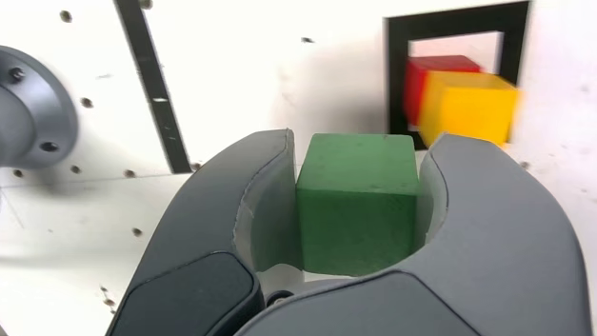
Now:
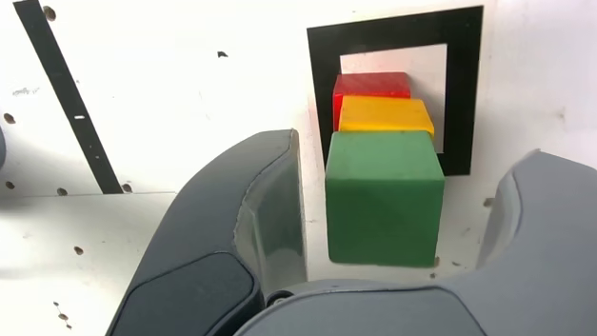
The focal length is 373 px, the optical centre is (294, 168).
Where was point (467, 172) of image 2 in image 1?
[508, 140]
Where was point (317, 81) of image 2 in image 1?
[388, 63]
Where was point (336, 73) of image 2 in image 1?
[405, 57]
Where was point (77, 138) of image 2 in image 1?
[154, 120]
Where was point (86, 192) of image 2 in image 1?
[154, 173]
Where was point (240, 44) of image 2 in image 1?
[323, 29]
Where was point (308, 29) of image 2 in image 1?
[385, 19]
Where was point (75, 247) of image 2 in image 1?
[134, 230]
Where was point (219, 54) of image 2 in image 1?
[303, 40]
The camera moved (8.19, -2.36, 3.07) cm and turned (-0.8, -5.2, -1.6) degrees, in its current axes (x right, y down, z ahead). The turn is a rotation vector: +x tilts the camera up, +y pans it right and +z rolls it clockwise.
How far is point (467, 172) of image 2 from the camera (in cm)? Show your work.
Same point in image 1: (508, 140)
Lens distortion: small
With the camera's turn undone = (508, 140) rotated by (0.8, 5.2, 1.6) degrees = (557, 140)
Shift in x = 557 − 467 = 90 px
Pixels from centre = 557 − 294 = 263 px
Depth = (focal length × move right − pixels from centre × move ahead) / shift = (373 × 8.19 − 263 × 3.07) / 90 = (3054.87 − 807.41) / 90 = 2247.46 / 90 = 25.0 cm
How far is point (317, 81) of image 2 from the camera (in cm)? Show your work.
Same point in image 1: (388, 63)
Lens distortion: small
With the camera's turn undone = (388, 63) rotated by (0.8, 5.2, 1.6) degrees = (429, 58)
Shift in x = 429 − 317 = 112 px
Pixels from centre = 429 − 294 = 135 px
Depth = (focal length × move right − pixels from centre × move ahead) / shift = (373 × 8.19 − 135 × 3.07) / 112 = (3054.87 − 414.45) / 112 = 2640.42 / 112 = 23.6 cm
